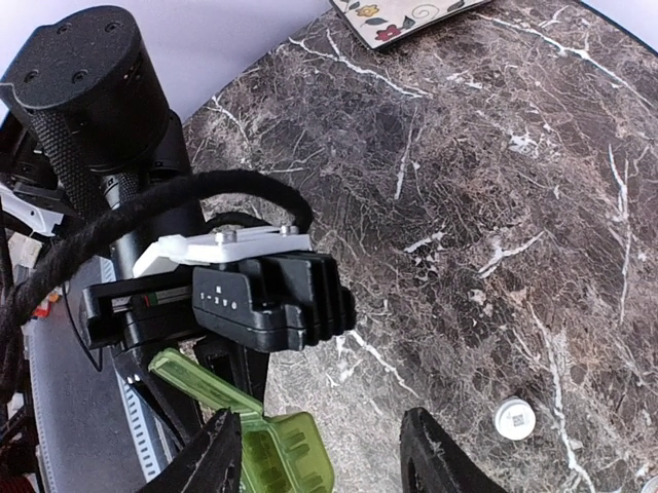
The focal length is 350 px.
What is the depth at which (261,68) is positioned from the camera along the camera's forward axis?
0.510m

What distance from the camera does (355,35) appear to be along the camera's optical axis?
41.7 centimetres

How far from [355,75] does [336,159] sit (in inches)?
5.12

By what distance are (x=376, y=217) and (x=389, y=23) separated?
0.291m

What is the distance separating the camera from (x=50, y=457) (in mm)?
466

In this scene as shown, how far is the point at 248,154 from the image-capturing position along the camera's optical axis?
453 millimetres

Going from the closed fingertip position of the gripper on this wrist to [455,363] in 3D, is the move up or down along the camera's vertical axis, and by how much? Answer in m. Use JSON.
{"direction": "down", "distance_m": 0.044}

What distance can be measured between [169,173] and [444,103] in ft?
0.995

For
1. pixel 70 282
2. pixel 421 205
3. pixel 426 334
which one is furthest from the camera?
pixel 70 282

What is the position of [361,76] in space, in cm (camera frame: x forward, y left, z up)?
(41.3, -5.4, 21.8)

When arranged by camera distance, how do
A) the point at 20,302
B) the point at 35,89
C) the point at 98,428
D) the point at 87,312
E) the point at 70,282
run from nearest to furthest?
the point at 20,302 < the point at 35,89 < the point at 87,312 < the point at 98,428 < the point at 70,282

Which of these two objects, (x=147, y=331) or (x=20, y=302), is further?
(x=147, y=331)

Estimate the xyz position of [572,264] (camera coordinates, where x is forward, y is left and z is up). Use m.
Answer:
(0.247, -0.215, -0.015)

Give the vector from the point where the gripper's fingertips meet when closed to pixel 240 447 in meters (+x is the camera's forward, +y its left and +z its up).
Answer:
(0.003, 0.025, -0.011)

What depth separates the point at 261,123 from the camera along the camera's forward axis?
1.516ft

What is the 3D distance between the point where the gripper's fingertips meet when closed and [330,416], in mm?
228

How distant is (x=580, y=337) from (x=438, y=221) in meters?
0.166

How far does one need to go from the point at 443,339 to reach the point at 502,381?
6.3cm

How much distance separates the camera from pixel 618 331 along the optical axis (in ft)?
0.693

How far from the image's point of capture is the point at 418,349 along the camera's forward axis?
0.285 metres

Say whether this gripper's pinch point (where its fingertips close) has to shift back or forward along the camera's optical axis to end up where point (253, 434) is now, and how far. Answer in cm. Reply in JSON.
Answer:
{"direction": "forward", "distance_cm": 2.2}

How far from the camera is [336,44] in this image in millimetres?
454

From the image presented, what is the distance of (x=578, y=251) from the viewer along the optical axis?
0.809 ft

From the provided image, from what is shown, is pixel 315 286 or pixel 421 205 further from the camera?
pixel 421 205

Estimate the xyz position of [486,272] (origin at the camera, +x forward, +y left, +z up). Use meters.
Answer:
(0.280, -0.144, -0.022)

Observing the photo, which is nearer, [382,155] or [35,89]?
[35,89]

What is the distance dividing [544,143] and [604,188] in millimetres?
74
